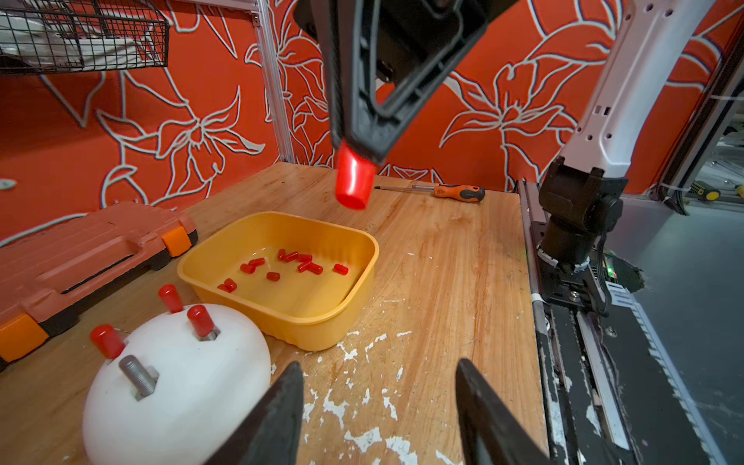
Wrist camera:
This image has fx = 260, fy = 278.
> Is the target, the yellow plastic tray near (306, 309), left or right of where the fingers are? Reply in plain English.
From the hand's current position, the yellow plastic tray is to the left.
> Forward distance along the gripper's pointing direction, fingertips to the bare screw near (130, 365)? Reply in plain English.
The remaining forward travel before the fingers are even with the bare screw near (130, 365) is 3.8 centimeters.
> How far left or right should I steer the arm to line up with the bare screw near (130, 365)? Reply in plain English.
The lateral move that lines the hand up with the bare screw near (130, 365) is 14.2 centimeters left.
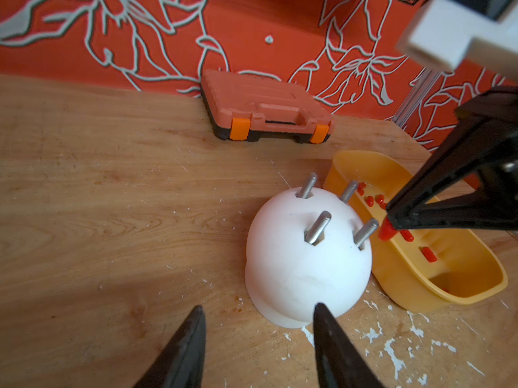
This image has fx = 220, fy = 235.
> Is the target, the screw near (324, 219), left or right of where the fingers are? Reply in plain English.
From the hand's current position, the screw near (324, 219) is to the right.
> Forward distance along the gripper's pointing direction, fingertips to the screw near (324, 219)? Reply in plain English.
The remaining forward travel before the fingers are even with the screw near (324, 219) is 6.6 centimeters.
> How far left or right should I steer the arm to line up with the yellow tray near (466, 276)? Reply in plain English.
The lateral move that lines the hand up with the yellow tray is 29.0 centimeters right.
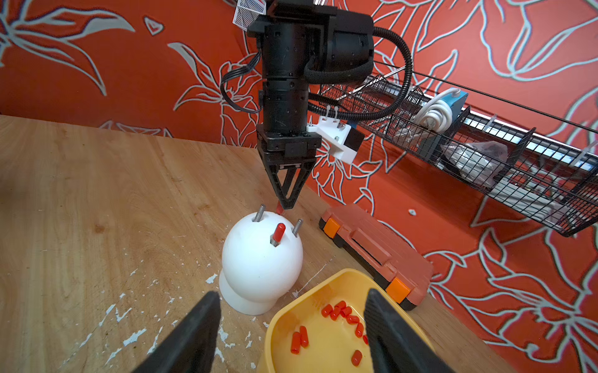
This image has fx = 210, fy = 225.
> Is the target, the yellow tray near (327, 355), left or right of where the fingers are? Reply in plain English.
From the hand's current position, the yellow tray is to the right.
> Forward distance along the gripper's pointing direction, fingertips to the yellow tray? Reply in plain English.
The remaining forward travel before the fingers are even with the yellow tray is 9.9 centimeters.
